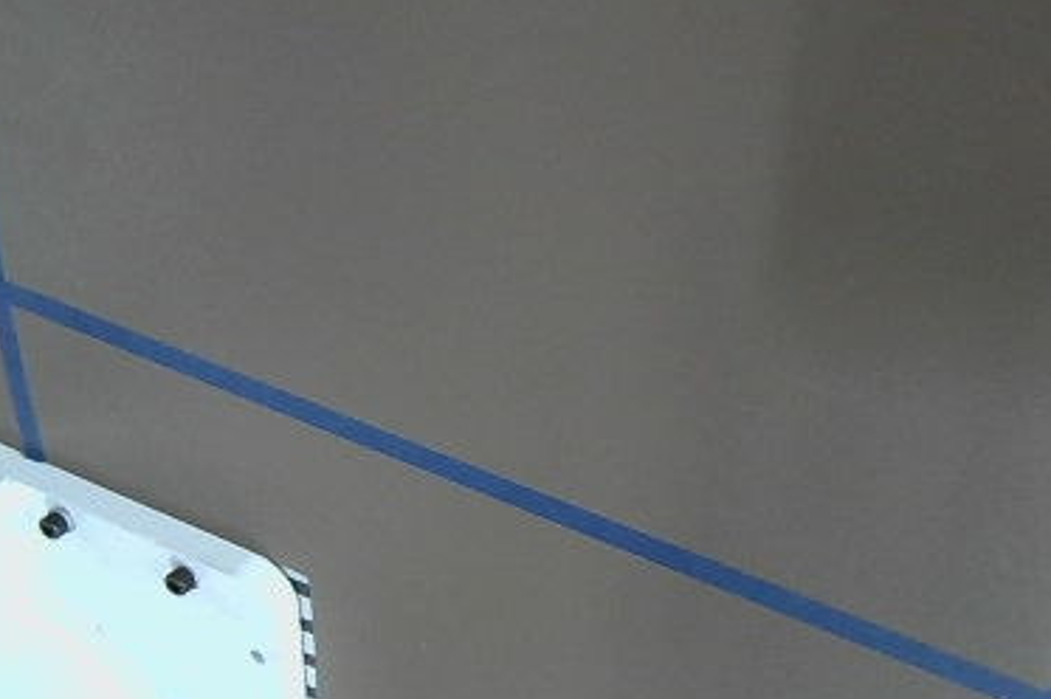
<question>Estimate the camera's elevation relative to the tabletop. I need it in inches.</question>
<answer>11.3 inches</answer>
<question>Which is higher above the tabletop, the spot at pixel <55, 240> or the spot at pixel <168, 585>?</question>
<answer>The spot at pixel <168, 585></answer>
